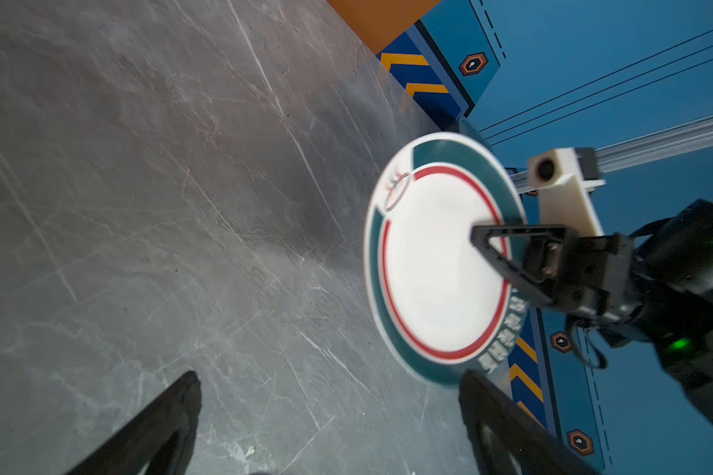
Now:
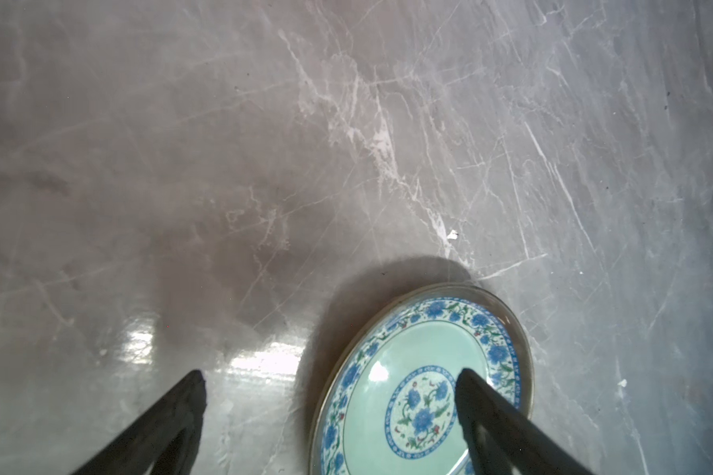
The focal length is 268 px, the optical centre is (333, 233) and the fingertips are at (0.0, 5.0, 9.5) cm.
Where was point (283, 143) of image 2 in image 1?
out of view
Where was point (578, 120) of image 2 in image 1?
[339, 310]
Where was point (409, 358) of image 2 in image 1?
out of view
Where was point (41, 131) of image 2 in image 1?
out of view
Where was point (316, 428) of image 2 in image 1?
out of view
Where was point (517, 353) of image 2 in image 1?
out of view
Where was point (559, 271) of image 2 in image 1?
[346, 423]
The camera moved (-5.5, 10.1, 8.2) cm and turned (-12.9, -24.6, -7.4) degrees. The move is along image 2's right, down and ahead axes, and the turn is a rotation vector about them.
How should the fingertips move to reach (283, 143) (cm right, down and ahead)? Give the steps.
Same point in image 1: out of view, so can't triangulate
Depth ≈ 12.4 cm
Right of the camera ≈ -2.3 cm
Down from the camera ≈ -3.9 cm
From the fingertips = (right, down, depth) − fingertips = (-2.3, -3.9, 12.4) − (0.0, 5.0, 9.5) = (-2.3, -8.9, 2.9) cm
Between the fingers? no
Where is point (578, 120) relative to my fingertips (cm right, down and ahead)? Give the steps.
Same point in image 1: (339, 310)
Lens distortion: small, but non-square pixels can throw off triangulation
Depth ≈ 19.9 cm
Right of the camera ≈ 18.3 cm
Down from the camera ≈ -7.9 cm
From the fingertips = (right, down, depth) − fingertips = (18.3, -7.9, 19.9) − (0.0, 5.0, 9.5) = (18.3, -12.9, 10.4) cm
Between the fingers? no
